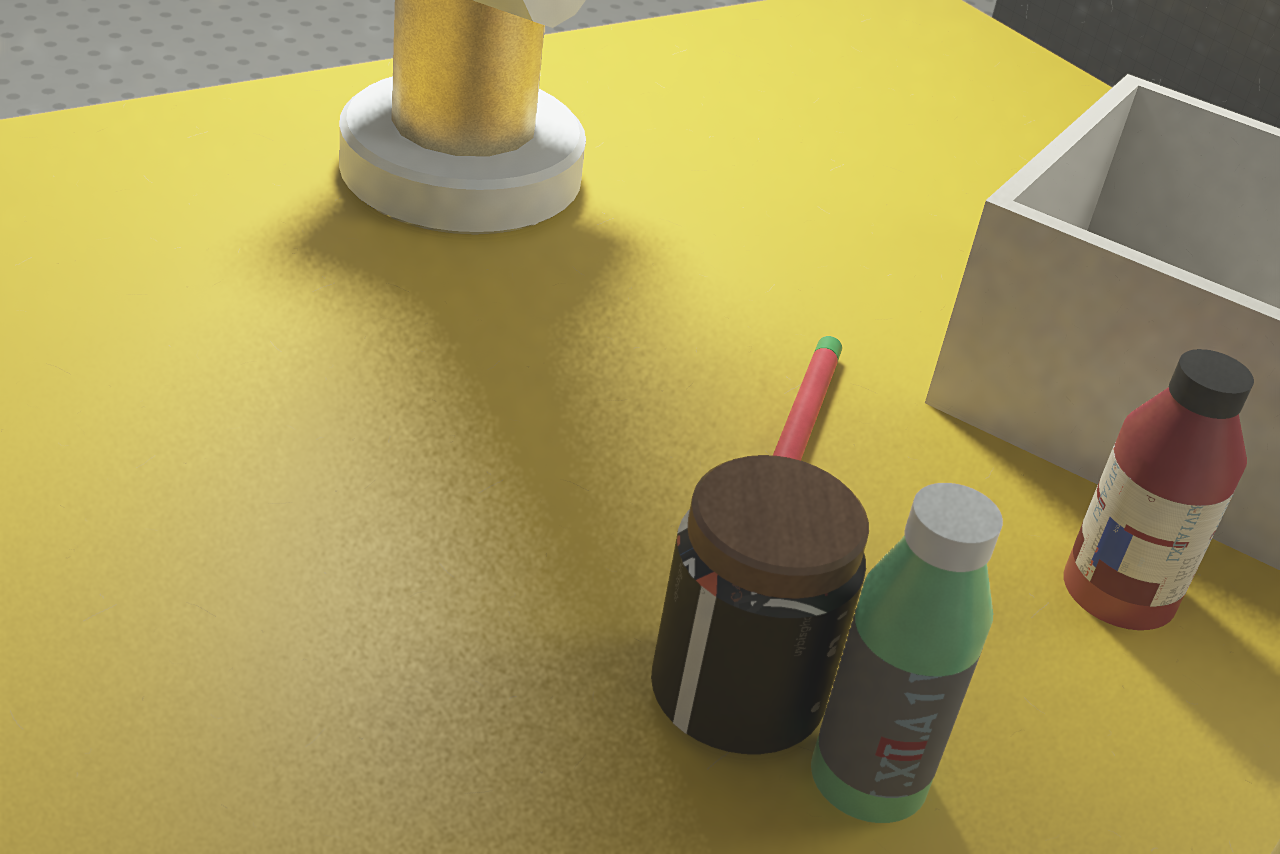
I need to know: is the spot at pixel (995, 270) nearer the camera than the bottle at (909, 658) is? (Y/N)
Answer:
N
Judging by depth only, is the marker at (809, 399) nearer to the viewer than the spot at pixel (696, 710)? (Y/N)
Answer:
N
What's the distance from my viewpoint to the jar at (759, 603) (m)? A rough figure will do. Number only.
Answer:
0.54
Tell me the distance from the camera to the spot at pixel (872, 559). (Unit: m) A rough figure will do. Number only.
Answer:
0.69
Which one is more distant from the lens: the spot at pixel (219, 306) or the spot at pixel (176, 486)?
Answer:
spot at pixel (219, 306)
Estimate, in the real 3D scene, the distance from the bottle at (909, 658) to the marker at (809, 399). (Unit: m) A rough figure will do. Number only.
Answer:
0.25
In this picture, how far from the camera is the spot at pixel (1228, 515) (m)? A rough figure will do. Number only.
Answer:
0.72
Are the camera and the spot at pixel (1036, 254) less than 0.3 meters apart? (Y/N)
Answer:
N
